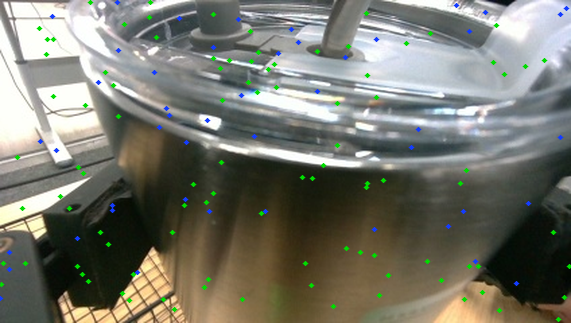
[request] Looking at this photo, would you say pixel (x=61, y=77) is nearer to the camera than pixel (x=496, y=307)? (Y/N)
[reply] N.
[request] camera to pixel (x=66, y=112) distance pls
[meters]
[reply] 1.75 meters.
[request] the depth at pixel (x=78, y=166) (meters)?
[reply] 1.43 meters.
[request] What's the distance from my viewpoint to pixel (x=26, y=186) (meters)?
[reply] 1.28 meters.
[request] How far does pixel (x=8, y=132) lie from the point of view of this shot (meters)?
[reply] 1.57 meters.
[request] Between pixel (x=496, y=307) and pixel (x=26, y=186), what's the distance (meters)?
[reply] 1.68 meters.
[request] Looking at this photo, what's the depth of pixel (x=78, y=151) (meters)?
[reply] 1.54 meters.
